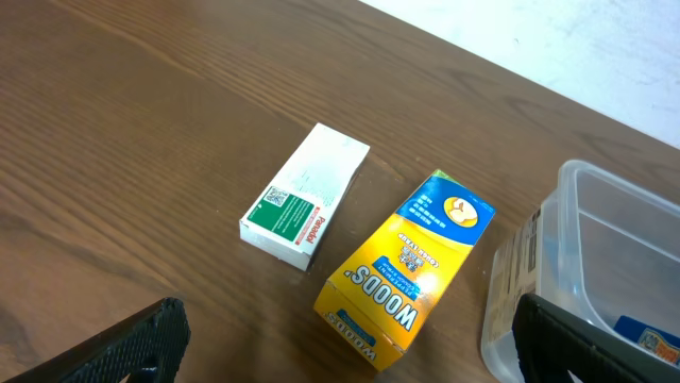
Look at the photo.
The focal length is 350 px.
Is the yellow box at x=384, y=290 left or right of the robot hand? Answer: right
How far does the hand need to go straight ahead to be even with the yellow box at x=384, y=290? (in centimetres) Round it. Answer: 8 centimetres
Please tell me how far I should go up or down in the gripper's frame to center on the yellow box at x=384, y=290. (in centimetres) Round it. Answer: down: 7 centimetres
